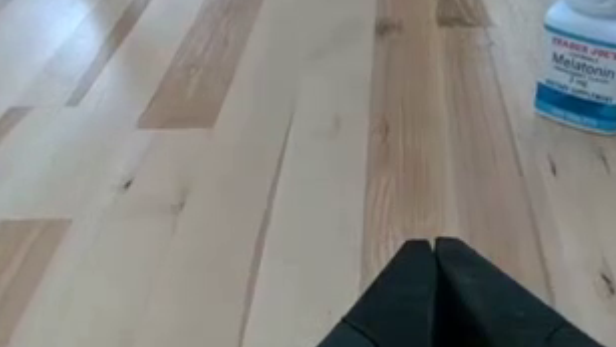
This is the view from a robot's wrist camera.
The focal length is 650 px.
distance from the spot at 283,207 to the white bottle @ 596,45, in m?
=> 0.171 meters.
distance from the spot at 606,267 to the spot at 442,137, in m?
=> 0.115 meters.
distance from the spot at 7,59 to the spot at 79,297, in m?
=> 0.249 meters.
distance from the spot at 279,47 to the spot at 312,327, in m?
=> 0.237 meters.
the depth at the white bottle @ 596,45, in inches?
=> 11.9 inches.
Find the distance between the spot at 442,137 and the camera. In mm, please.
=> 346 millimeters.
